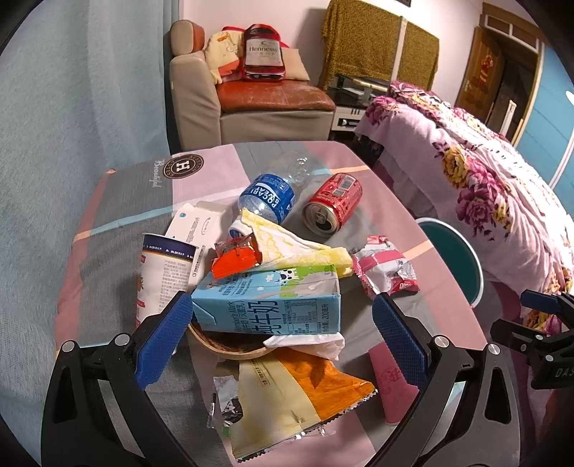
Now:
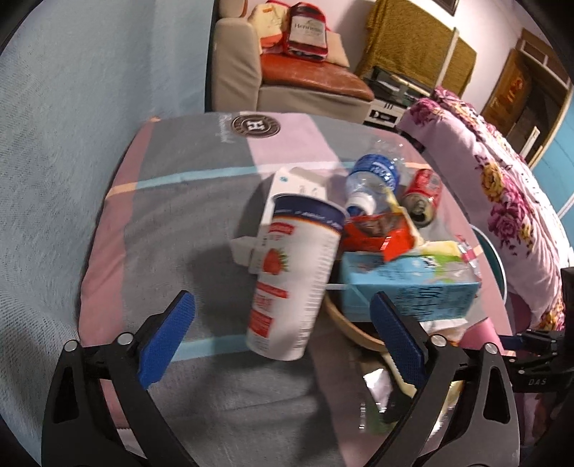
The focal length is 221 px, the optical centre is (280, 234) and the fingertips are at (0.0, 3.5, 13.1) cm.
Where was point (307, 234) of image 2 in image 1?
[152, 261]
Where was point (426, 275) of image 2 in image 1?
[270, 289]
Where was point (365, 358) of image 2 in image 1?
[228, 365]
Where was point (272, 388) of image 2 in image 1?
[162, 380]
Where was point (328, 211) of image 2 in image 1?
[166, 242]
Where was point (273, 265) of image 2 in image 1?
[139, 284]
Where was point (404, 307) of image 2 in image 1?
[242, 320]
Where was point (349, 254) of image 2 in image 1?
[209, 274]
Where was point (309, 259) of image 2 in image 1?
[155, 279]
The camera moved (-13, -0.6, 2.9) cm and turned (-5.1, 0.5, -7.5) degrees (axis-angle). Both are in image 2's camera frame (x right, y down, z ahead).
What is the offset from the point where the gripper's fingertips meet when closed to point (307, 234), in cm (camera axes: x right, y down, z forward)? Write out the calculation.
Same point in image 1: (152, 261)
Lens distortion: too large to triangulate
Depth by eye ≈ 13.7 cm
Right of the camera = (x − centre x) × depth ÷ focal length = (307 − 280) × 13.7 ÷ 221 = 1.7 cm
Down from the camera = (y − centre y) × depth ÷ focal length = (234 − 234) × 13.7 ÷ 221 = 0.0 cm
Offset = (right, down, depth) − fingertips = (1.7, 0.0, 13.7) − (0.0, 3.5, 13.1) = (1.7, -3.5, 0.6) cm
Between the fingers? no
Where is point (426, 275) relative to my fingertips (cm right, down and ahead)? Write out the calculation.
Same point in image 1: (270, 289)
Lens distortion: too large to triangulate
Depth by eye ≈ 14.2 cm
Right of the camera ≈ 11.4 cm
Down from the camera ≈ 3.2 cm
Offset = (right, down, depth) − fingertips = (11.4, 3.2, 14.2) − (0.0, 3.5, 13.1) = (11.4, -0.3, 1.1) cm
Between the fingers? no
